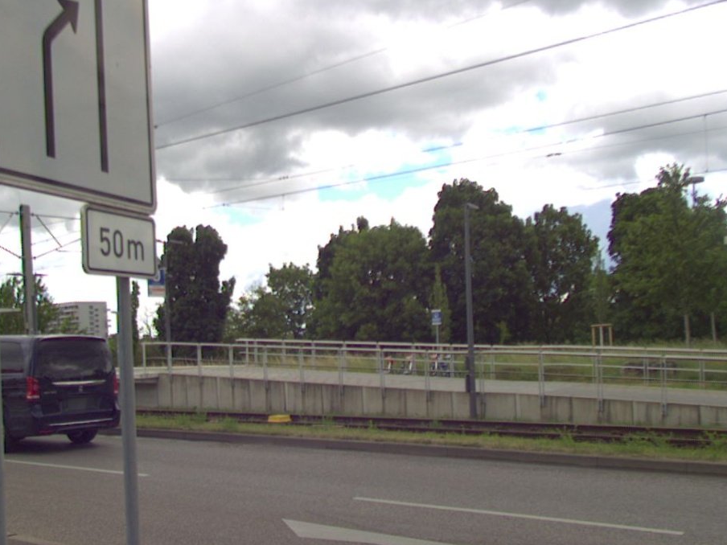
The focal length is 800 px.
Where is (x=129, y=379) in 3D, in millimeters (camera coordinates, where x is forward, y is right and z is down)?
(11997, -3611, 1596)

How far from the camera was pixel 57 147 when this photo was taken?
3650 millimetres

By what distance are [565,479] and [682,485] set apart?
3.82ft

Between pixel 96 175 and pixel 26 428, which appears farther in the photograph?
pixel 26 428

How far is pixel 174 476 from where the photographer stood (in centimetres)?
970

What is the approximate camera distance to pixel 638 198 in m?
45.9

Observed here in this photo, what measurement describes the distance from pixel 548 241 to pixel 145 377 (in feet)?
126

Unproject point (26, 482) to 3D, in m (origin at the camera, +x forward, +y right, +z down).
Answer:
(9.23, -4.10, 2.48)

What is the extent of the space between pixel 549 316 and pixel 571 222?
5633mm

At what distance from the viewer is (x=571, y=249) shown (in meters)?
50.2

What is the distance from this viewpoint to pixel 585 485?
887 cm

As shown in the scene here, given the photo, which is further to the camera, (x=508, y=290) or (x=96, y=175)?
(x=508, y=290)

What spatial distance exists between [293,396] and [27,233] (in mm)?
15178

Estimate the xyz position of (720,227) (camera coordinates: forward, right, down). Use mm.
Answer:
(31734, 13050, -1538)

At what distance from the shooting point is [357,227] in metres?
51.8

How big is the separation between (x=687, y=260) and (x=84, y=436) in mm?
25800

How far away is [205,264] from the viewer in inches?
2242

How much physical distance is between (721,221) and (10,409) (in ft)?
91.8

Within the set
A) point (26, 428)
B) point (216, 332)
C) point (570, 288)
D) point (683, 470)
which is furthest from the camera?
point (216, 332)

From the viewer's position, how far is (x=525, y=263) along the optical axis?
4457 cm

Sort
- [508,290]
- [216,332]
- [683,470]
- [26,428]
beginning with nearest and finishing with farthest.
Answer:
[683,470]
[26,428]
[508,290]
[216,332]

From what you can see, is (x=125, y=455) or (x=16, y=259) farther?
(x=16, y=259)

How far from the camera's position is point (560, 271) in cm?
4799
